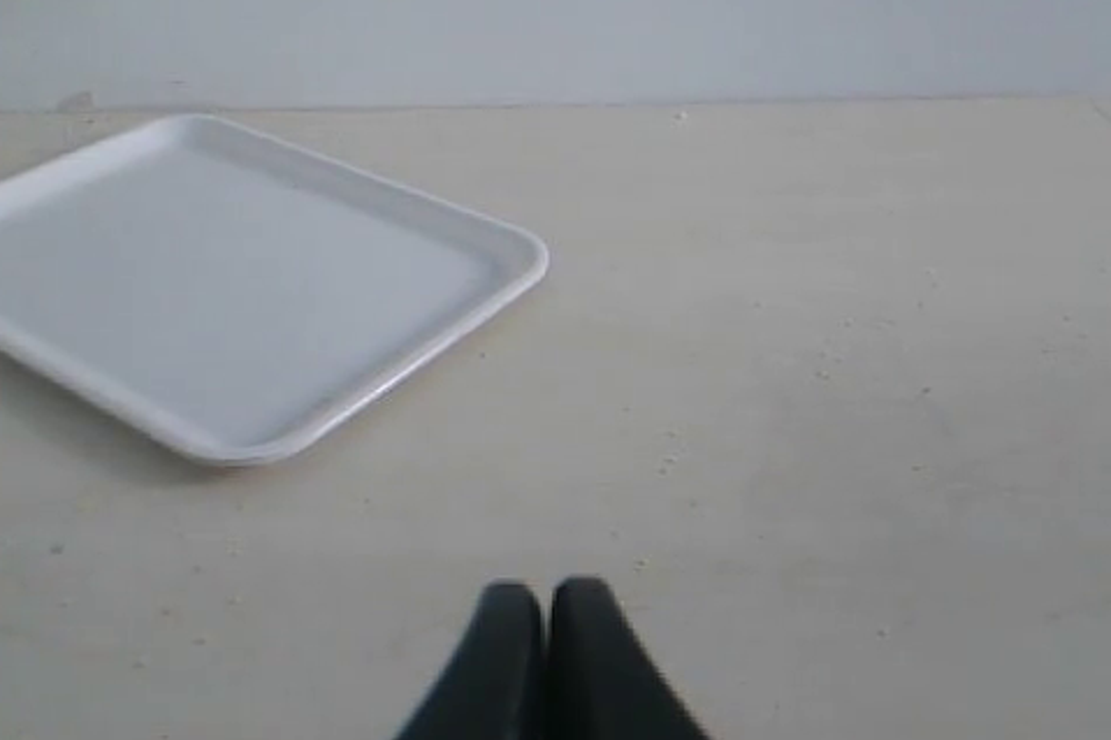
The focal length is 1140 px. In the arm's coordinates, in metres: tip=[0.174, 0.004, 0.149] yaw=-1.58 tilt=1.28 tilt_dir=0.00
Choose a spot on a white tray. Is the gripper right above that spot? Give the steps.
White tray: pixel (221, 284)
Going straight down, the gripper lands: below the image
Gap right in the image ≈ -0.145 m
Gap up in the image ≈ 0.345 m
Image right, in the arm's axes = (cos(yaw), sin(yaw)) = (cos(-1.58), sin(-1.58)) = (-0.009, -1.000)
Image up, in the arm's axes = (-sin(yaw), cos(yaw)) = (1.000, -0.009)
Move = gap right * image right + gap up * image up = -0.145 * (-0.009, -1.000) + 0.345 * (1.000, -0.009) = (0.346, 0.142) m
Target = tip + move = (0.174, 0.004) + (0.346, 0.142) = (0.520, 0.146) m
Length of the move = sqrt(0.346^2 + 0.142^2) = 0.374 m
Lined up (within 0.02 m)? 0.374 >= 0.02, so no
